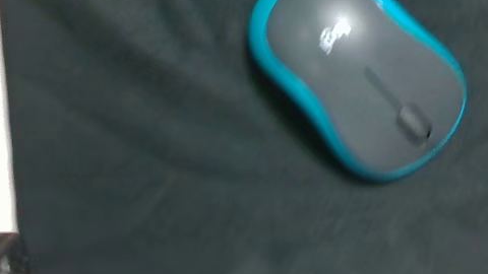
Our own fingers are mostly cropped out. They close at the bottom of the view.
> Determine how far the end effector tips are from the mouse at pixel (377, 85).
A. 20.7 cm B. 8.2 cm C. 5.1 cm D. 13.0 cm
D.
